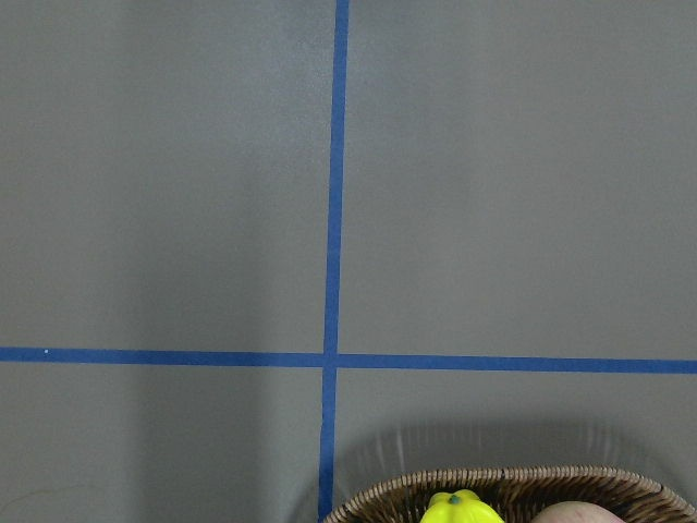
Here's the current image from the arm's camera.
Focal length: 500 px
Pixel column 231, row 183 lies at roughly 0.373 metres from the camera.
The direct distance between pixel column 689, row 258 and pixel column 466, row 330 works out to 0.183 metres.
The direct distance between pixel column 245, row 240 and pixel column 231, row 183 works out to 0.044 metres.
Judging by eye, pixel column 145, row 381 is 0.359 metres from the camera.
The depth of pixel column 298, row 186 is 0.375 metres.
